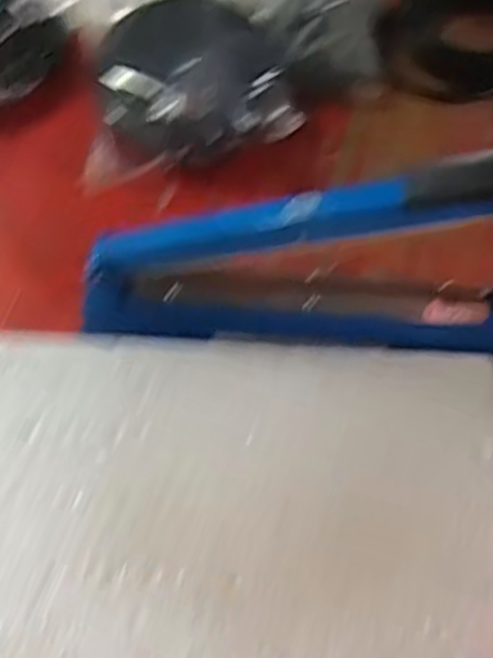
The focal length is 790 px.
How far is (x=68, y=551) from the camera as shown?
56.6cm

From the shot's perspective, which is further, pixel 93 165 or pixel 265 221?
pixel 93 165

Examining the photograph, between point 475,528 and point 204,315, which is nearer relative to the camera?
point 475,528

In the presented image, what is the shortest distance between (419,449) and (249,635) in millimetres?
185

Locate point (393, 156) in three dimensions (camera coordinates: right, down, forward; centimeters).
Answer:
(17.6, -20.7, 92.2)

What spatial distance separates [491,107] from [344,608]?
0.63 meters

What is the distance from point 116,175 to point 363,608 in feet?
1.72

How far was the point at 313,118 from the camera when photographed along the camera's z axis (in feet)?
2.94

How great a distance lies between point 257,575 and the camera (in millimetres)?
564

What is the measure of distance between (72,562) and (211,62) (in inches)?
22.13

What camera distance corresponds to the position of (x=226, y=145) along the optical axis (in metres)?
0.82

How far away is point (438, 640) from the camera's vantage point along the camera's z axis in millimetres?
532

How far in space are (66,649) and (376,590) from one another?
20.7 cm

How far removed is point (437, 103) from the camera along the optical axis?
3.036ft

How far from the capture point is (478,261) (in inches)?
31.24

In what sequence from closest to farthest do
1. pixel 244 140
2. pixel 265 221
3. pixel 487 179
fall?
pixel 487 179 < pixel 265 221 < pixel 244 140

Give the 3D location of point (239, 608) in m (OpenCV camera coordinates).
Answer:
(-0.003, 0.187, 0.552)

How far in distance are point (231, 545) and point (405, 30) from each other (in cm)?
66.9

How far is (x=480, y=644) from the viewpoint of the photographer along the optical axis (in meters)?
0.53

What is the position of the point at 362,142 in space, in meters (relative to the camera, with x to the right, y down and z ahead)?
(0.138, -0.223, 0.919)

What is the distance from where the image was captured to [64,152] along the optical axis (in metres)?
0.85

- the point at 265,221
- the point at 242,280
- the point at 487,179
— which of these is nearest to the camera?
the point at 487,179

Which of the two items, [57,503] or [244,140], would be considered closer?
[57,503]
